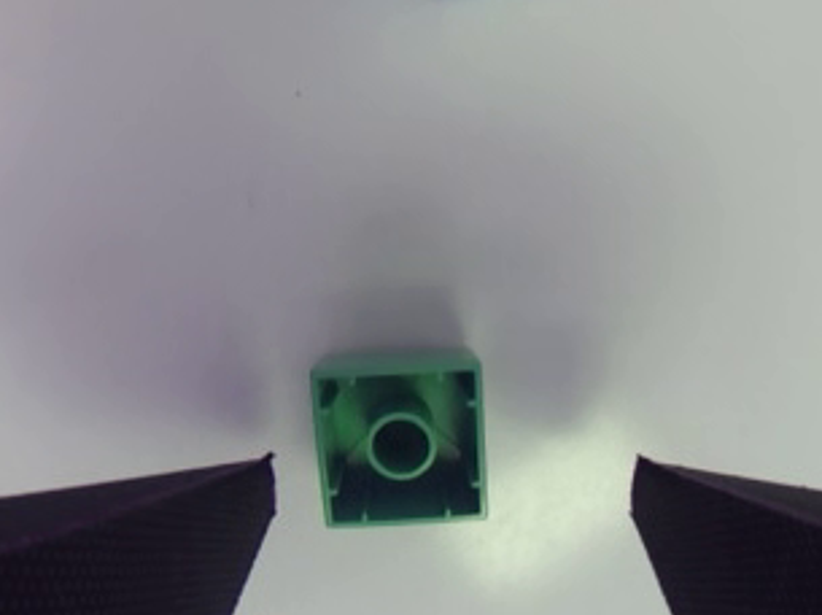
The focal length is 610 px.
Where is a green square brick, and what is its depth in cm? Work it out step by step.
Position in the image: (397, 411)
Edge pixels: (394, 353), (404, 523)
Span in the image = √((404 − 394)² + (523 − 353)²) = 170 px
Real span ≈ 3.3 cm
Distance from the camera = focal length × real span ÷ span in the image = 610 × 3.3 ÷ 170 = 11.8 cm
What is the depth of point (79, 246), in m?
0.124
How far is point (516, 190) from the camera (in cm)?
13.1
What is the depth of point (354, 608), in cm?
13.8
